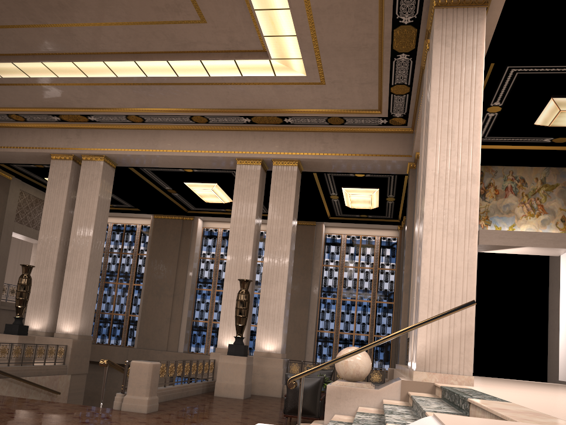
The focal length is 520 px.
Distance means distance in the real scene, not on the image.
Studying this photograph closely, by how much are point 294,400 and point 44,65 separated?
9.89m

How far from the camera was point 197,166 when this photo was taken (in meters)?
15.7

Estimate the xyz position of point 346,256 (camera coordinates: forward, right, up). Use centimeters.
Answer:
(2087, 257, -180)

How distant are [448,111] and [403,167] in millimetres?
6971

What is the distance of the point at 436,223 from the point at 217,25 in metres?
6.41

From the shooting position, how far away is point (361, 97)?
12.7 metres

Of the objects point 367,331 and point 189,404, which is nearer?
point 189,404

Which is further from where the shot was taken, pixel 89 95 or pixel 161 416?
pixel 89 95

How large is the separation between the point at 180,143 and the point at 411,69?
6.85 metres

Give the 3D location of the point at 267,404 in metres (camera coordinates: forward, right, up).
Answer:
(10.71, -0.33, -4.12)

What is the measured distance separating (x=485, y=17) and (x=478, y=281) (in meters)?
14.1

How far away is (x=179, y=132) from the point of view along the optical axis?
15121mm

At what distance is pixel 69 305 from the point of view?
14477 mm

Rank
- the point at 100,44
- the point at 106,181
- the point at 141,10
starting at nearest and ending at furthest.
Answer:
the point at 141,10 → the point at 100,44 → the point at 106,181

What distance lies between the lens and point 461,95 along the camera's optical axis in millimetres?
7278

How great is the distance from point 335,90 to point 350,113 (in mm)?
1083

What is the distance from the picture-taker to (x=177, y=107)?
14.2m

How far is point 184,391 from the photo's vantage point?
35.2ft

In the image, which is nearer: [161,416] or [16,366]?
[161,416]

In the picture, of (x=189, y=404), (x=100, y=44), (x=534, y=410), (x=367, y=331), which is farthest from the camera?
(x=367, y=331)

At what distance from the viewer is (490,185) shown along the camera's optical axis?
13.4m

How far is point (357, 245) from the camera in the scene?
824 inches

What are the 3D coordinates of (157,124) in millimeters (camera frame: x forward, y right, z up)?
(15210, -3601, 2490)
